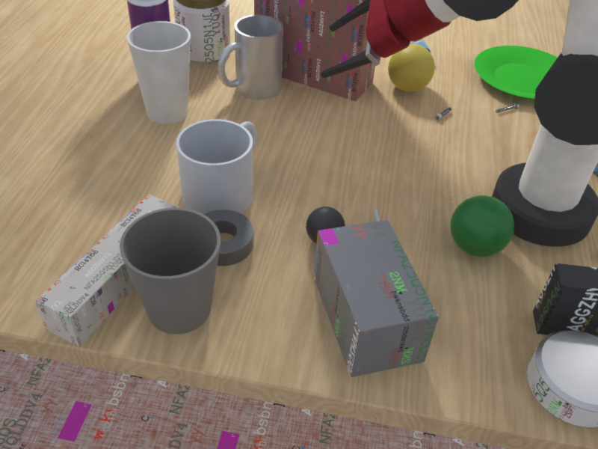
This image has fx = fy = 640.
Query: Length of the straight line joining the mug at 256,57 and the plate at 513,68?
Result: 41.4 cm.
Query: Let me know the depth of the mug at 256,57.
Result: 86.6 cm.
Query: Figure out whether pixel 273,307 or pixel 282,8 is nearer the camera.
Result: Pixel 273,307.
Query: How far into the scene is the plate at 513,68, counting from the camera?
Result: 100.1 cm.
